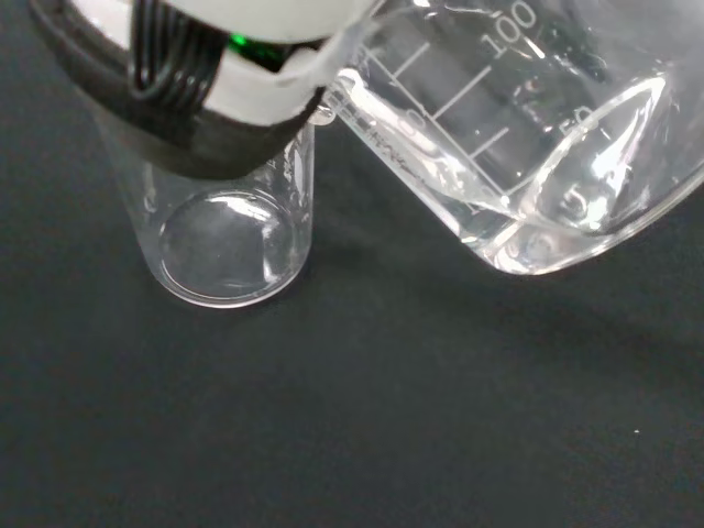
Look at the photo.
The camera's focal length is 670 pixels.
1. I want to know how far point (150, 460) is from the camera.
0.216 m
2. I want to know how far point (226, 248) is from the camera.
0.236 m
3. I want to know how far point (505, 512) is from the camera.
0.216 m
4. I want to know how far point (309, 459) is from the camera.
0.220 m
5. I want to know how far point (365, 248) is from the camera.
0.268 m
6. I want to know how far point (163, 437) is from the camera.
0.221 m
